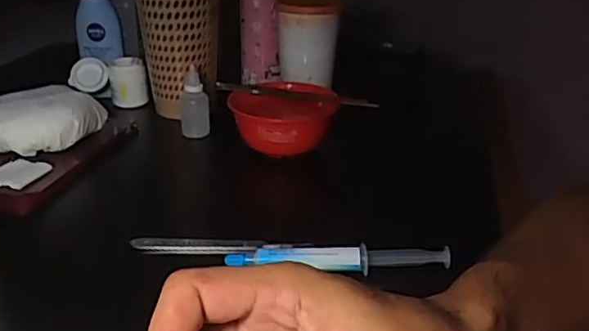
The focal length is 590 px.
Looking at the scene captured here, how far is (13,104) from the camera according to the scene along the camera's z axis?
1.860ft

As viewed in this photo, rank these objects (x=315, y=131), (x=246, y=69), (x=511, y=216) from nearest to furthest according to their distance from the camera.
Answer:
(x=315, y=131)
(x=246, y=69)
(x=511, y=216)

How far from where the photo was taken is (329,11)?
630 mm

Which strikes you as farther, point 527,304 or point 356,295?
point 527,304

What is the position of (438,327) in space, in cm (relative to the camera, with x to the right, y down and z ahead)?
(5.6, 6.3, 23.1)

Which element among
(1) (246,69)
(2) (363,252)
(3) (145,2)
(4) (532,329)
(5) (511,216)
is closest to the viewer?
(4) (532,329)

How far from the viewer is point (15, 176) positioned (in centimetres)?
51.6

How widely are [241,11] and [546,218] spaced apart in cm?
49.1

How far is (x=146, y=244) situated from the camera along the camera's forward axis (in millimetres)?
444

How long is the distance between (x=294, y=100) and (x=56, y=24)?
0.42m

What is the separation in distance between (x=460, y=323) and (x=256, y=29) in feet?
1.84

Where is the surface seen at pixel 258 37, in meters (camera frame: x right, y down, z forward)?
(-0.046, -0.161, 0.745)

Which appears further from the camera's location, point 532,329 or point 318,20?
point 318,20

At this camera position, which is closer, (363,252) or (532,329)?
(532,329)

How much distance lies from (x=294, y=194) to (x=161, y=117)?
0.22m

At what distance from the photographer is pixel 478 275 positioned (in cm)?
28.8

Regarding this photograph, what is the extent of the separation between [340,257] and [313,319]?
0.19m

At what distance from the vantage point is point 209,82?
2.183 ft

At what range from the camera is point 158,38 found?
0.63 meters

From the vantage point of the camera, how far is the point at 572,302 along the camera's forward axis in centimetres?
30.8

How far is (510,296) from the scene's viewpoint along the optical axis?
0.28 metres

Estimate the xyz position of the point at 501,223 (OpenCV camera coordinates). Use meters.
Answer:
(0.311, 0.088, 0.902)

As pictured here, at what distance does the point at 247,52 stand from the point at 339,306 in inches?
22.22
